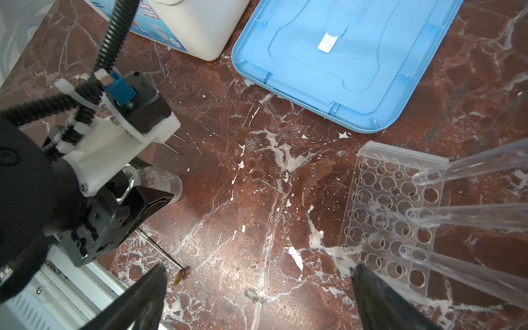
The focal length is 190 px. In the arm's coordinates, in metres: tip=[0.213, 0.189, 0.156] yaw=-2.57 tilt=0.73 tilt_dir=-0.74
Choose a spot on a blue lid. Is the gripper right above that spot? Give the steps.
Blue lid: at (341, 55)
Spot straight below the gripper: (281, 236)
Gap right in the picture ≈ 0.095 m
Gap up in the picture ≈ 0.227 m
Picture right, in the arm's axes = (cos(yaw), sin(yaw)) = (cos(-2.57), sin(-2.57)) = (-0.841, -0.541)
Picture up, in the arm's axes = (-sin(yaw), cos(yaw)) = (0.541, -0.841)
Move = gap right × picture right + gap up × picture up = 0.095 × (-0.841, -0.541) + 0.227 × (0.541, -0.841) = (0.043, -0.242) m
Goal = tip + move = (0.213, 0.189) + (0.043, -0.242) = (0.256, -0.053) m
Distance to move = √(0.043² + (-0.242)²) = 0.246 m
Lined up (within 0.02 m)? 0.246 ≥ 0.02, so no
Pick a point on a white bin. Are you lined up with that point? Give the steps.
White bin: at (193, 25)
Spot straight below the gripper: (281, 236)
Gap right in the picture ≈ -0.096 m
Gap up in the picture ≈ 0.247 m
Picture right, in the arm's axes = (cos(yaw), sin(yaw)) = (cos(-2.57), sin(-2.57)) = (-0.841, -0.541)
Picture up, in the arm's axes = (-sin(yaw), cos(yaw)) = (0.541, -0.841)
Move = gap right × picture right + gap up × picture up = -0.096 × (-0.841, -0.541) + 0.247 × (0.541, -0.841) = (0.214, -0.156) m
Goal = tip + move = (0.213, 0.189) + (0.214, -0.156) = (0.427, 0.033) m
Distance to move = √(0.214² + (-0.156)²) = 0.265 m
Lined up (within 0.02 m)? 0.265 ≥ 0.02, so no
